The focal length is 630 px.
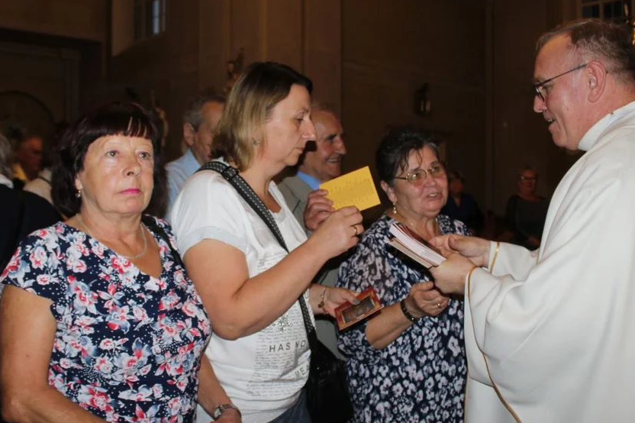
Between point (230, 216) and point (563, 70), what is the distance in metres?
1.29

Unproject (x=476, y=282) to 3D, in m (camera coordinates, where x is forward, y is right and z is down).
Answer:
(2.13, 0.54, 0.24)

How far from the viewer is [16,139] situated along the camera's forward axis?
14.6m

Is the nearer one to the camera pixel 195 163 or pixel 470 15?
pixel 195 163

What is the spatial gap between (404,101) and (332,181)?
9.72 m

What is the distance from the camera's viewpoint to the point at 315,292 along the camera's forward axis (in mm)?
2797

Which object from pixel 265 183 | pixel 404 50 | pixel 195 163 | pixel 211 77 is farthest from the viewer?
pixel 404 50

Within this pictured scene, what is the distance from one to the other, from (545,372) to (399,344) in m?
0.88

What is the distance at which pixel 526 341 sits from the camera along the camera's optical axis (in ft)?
6.39

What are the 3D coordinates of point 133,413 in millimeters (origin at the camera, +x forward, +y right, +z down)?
(1914, -562, 616)

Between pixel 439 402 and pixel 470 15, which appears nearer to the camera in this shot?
pixel 439 402

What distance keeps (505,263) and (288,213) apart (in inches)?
34.9

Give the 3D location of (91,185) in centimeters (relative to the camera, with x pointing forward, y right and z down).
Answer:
(201, -72, -8)

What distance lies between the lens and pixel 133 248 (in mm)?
2071

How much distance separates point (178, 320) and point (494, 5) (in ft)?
44.5

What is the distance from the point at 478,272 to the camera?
2.16m

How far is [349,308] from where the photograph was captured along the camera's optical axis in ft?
8.47

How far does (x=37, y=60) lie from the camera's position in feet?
49.8

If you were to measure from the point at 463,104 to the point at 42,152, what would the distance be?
904 centimetres

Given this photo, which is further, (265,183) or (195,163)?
(195,163)

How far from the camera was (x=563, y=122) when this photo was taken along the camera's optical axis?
232 centimetres

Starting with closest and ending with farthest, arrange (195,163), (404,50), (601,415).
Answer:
(601,415) < (195,163) < (404,50)

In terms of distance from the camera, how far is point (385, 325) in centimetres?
264
